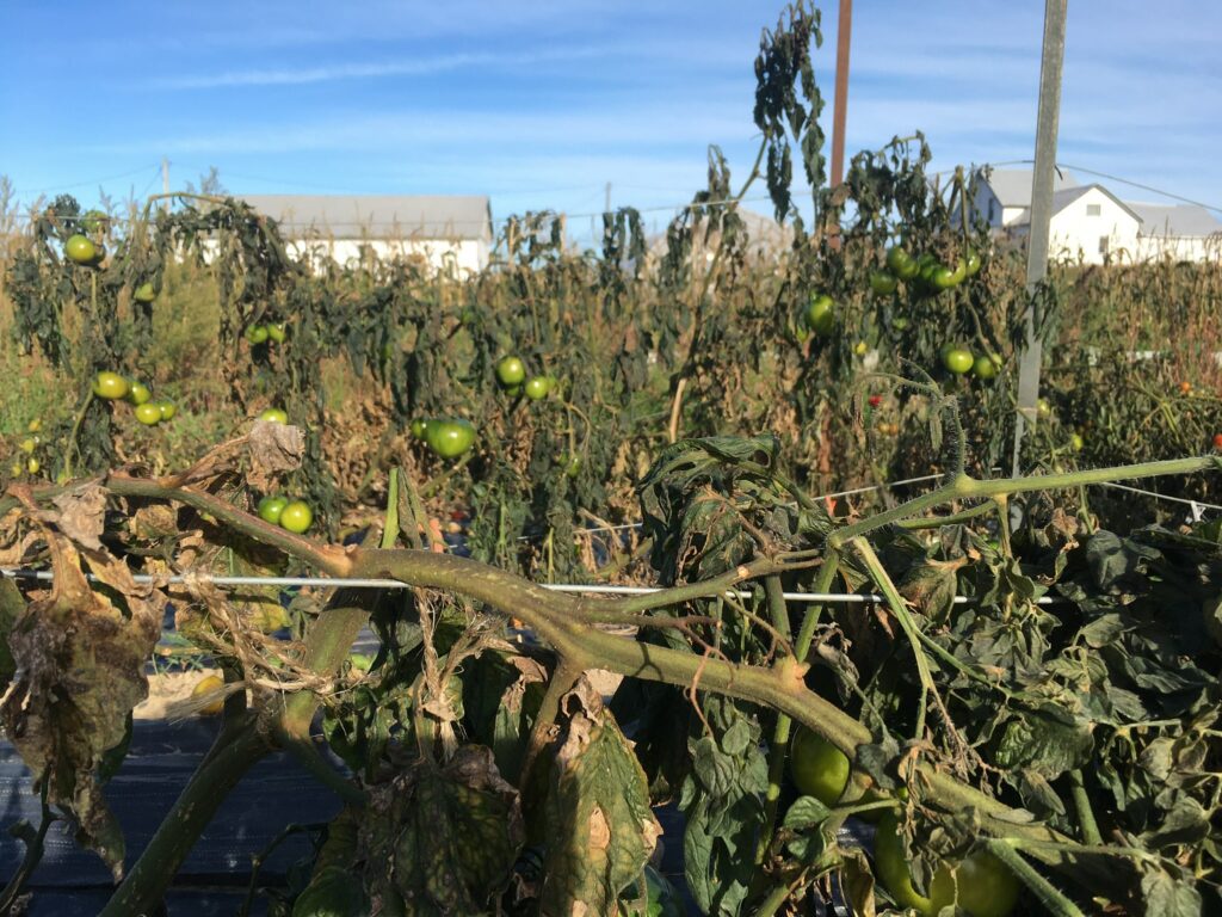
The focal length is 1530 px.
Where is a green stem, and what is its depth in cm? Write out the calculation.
Pixel: (903, 623)
Endpoints: (862, 539), (923, 739)
Size in pixels = √((923 − 862)² + (739 − 539)²) = 209 px
Physical size ≈ 13.0 cm
Distance = focal length × physical size ÷ size in pixels = 1530 × 13.0 ÷ 209 = 95.2 cm
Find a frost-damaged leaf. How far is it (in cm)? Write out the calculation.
Pixel: (1045, 743)
Endpoints: (998, 744), (1093, 740)
Size in pixels = √((1093 − 998)² + (744 − 740)²) = 95 px
Physical size ≈ 5.9 cm
Distance = focal length × physical size ÷ size in pixels = 1530 × 5.9 ÷ 95 = 95.0 cm
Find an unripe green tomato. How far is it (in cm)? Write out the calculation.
Pixel: (818, 767)
Endpoints: (798, 727), (837, 800)
Size in pixels = √((837 − 798)² + (800 − 727)²) = 83 px
Physical size ≈ 5.2 cm
Distance = focal length × physical size ÷ size in pixels = 1530 × 5.2 ÷ 83 = 95.9 cm
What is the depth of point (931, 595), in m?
0.984
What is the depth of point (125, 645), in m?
0.938
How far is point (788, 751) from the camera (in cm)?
101.4
